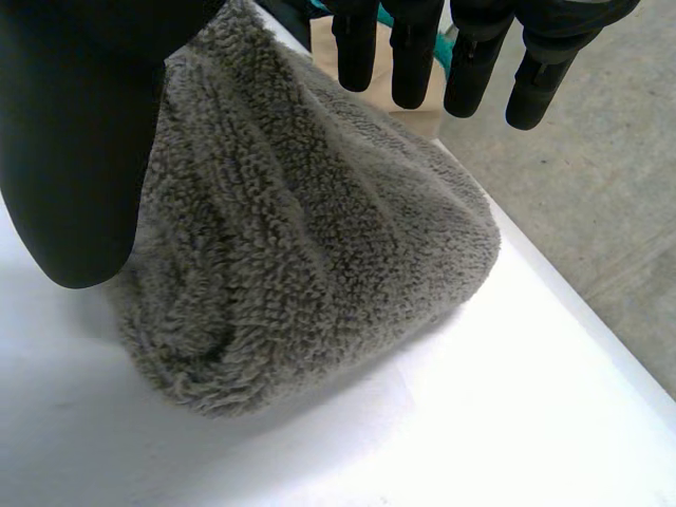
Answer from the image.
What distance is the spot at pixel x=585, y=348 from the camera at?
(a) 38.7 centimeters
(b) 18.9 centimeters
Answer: (a) 38.7 centimeters
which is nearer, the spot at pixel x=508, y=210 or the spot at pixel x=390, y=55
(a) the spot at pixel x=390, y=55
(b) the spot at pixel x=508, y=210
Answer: (a) the spot at pixel x=390, y=55
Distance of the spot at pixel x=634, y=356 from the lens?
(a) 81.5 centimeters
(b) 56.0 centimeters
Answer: (b) 56.0 centimeters
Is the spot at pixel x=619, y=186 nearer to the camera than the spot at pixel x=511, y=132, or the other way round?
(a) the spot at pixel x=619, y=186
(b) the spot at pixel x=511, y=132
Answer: (a) the spot at pixel x=619, y=186
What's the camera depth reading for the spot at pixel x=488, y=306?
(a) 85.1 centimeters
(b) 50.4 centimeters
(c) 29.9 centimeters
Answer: (c) 29.9 centimeters
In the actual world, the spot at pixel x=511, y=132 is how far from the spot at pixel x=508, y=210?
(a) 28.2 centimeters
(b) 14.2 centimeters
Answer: (b) 14.2 centimeters
